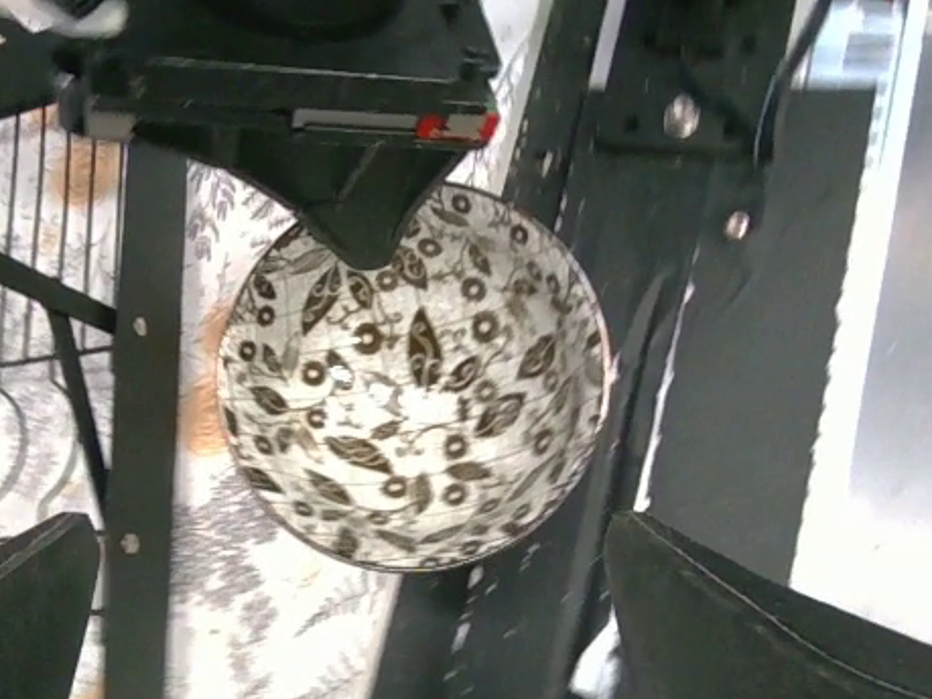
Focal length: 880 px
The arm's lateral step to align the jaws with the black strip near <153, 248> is 98 mm to the left.
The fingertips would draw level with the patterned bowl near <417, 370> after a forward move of 125 mm.
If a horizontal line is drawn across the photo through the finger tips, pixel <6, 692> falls below it.
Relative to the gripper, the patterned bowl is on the right.
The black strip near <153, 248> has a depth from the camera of 403 mm.
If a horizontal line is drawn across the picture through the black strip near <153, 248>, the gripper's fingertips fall below it.
